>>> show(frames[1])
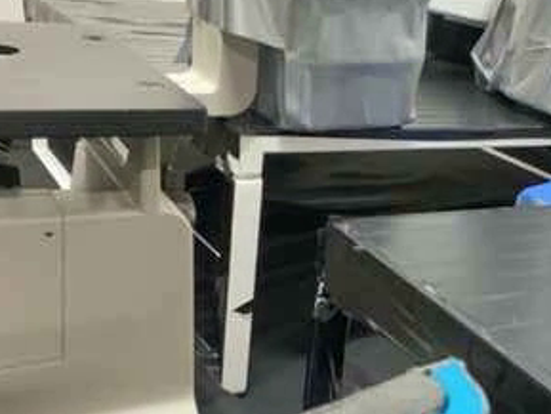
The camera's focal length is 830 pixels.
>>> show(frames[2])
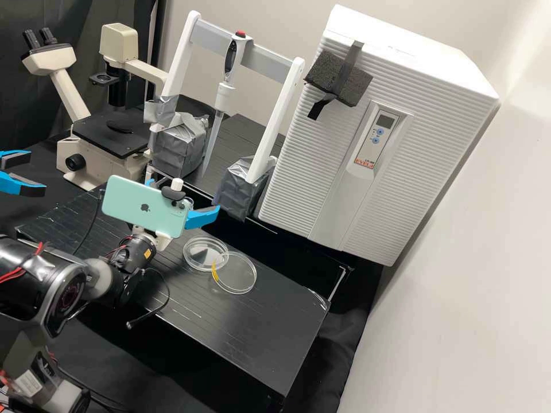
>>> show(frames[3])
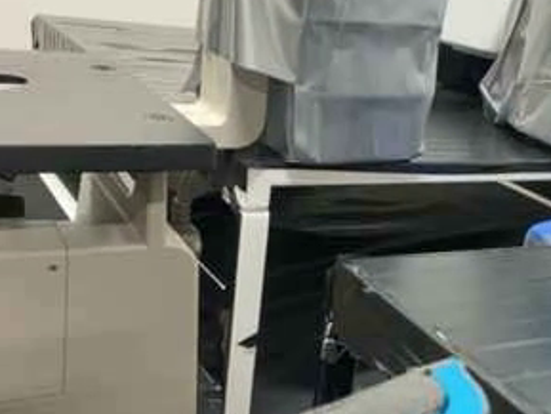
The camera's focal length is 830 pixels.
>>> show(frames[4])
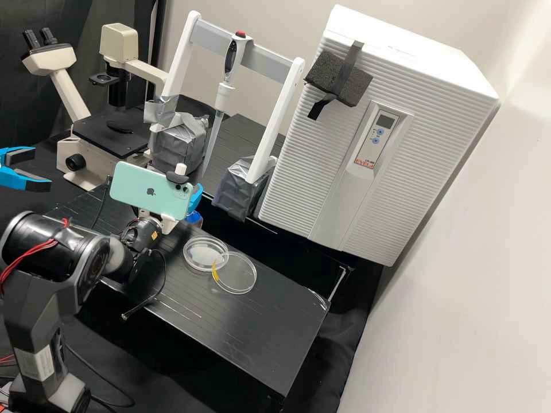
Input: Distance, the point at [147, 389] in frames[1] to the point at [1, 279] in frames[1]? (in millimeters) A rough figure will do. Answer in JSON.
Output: {"value_mm": 95}
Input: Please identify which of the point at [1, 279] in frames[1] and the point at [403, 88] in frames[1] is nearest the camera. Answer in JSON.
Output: {"value": "point at [1, 279] in frames[1]"}
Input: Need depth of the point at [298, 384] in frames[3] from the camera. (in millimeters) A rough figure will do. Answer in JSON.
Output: {"value_mm": 525}
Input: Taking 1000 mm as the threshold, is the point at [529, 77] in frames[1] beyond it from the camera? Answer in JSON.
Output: {"value": false}
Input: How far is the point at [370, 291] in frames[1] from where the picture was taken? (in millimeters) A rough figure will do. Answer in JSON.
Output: {"value_mm": 297}
